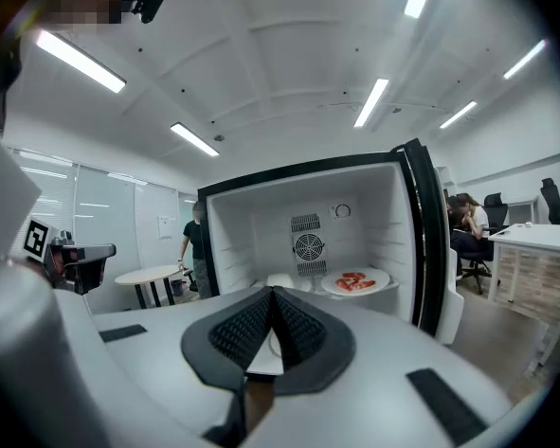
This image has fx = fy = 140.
Q: Compare the depth of the point at (350, 126) and the red-food plate at (355, 283). Which is farther?
A: the point at (350, 126) B: the red-food plate at (355, 283)
A: A
Q: Compare the depth of the point at (287, 118) and the point at (223, 95). Which is farther?
A: the point at (223, 95) B: the point at (287, 118)
A: B
Q: Compare the depth of the point at (196, 130) and the point at (331, 189). Which is farther?
A: the point at (331, 189) B: the point at (196, 130)
A: B
Q: How far is the point at (223, 95) located from the red-food plate at (355, 283)?
A: 6.67m B: 3.41m
A: B
Q: How far back from the lens is the point at (157, 232)?
A: 2.37m B: 1.35m
A: A
Q: How far apart, point to point, are the point at (157, 232) and the point at (196, 130)?
A: 1.50m B: 2.47m
A: B
Q: How far away from the viewer does the point at (334, 96) sit?
A: 8.99m B: 2.33m C: 17.67m D: 4.58m
A: B
